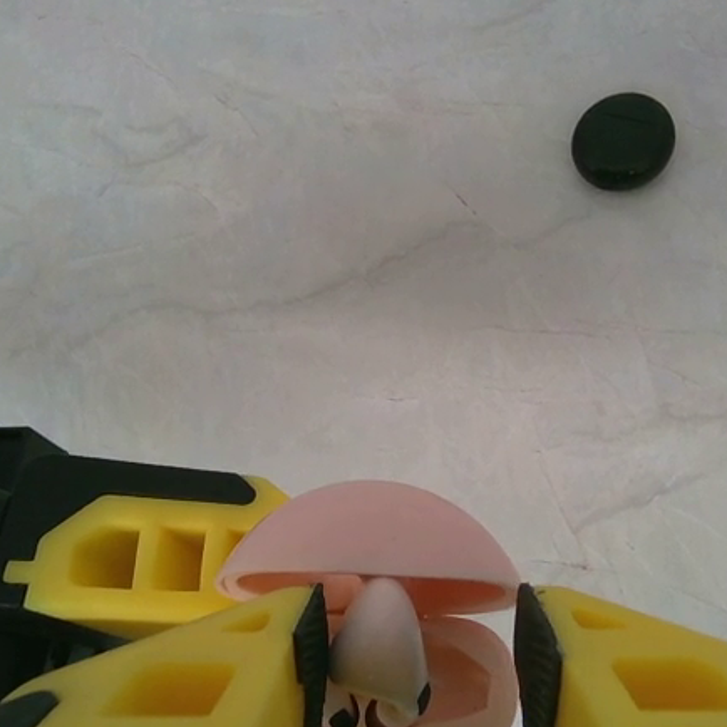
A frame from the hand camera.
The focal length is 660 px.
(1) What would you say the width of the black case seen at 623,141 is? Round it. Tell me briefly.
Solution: Around 2in across.
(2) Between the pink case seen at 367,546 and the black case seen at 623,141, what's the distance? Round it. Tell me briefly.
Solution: About 11in.
